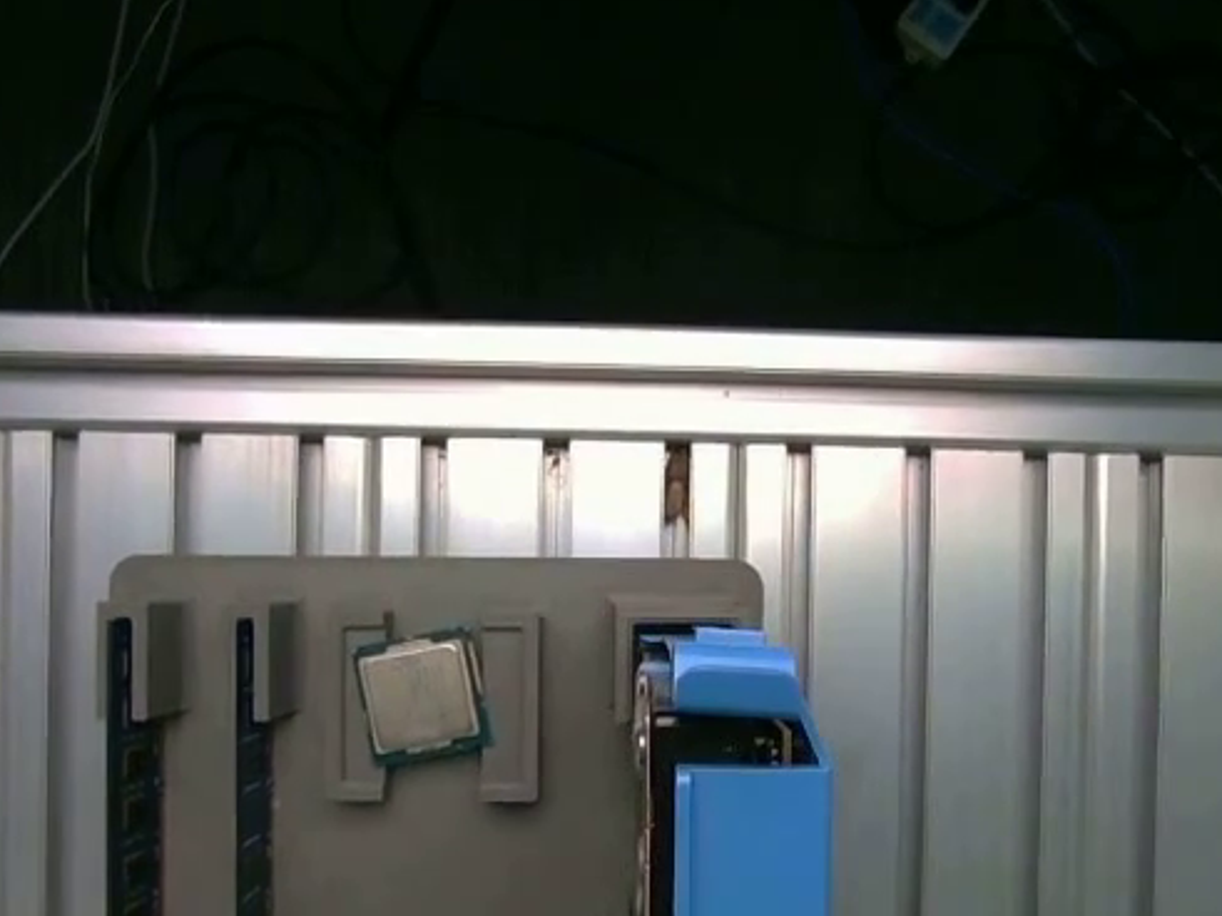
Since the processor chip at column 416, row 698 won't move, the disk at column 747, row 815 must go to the left in the image to meet it.
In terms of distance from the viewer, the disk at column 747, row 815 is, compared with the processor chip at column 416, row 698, closer.
